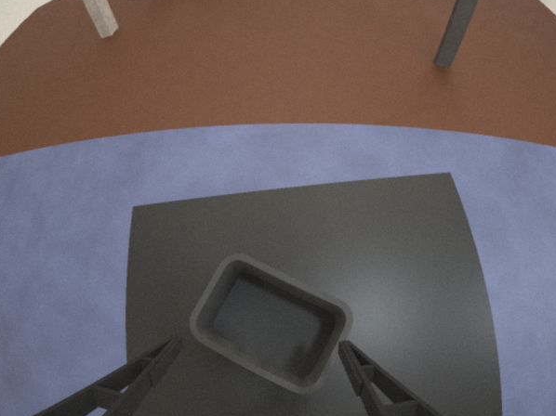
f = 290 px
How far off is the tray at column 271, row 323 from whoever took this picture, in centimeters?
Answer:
About 20.2 centimeters.
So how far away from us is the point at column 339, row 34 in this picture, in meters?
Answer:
About 1.486 meters.
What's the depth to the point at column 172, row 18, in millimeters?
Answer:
About 1724 millimeters.
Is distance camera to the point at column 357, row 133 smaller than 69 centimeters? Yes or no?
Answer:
Yes.
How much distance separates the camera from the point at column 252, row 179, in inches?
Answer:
About 10.2 inches.
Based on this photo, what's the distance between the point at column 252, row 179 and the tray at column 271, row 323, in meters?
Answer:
About 0.128 meters.
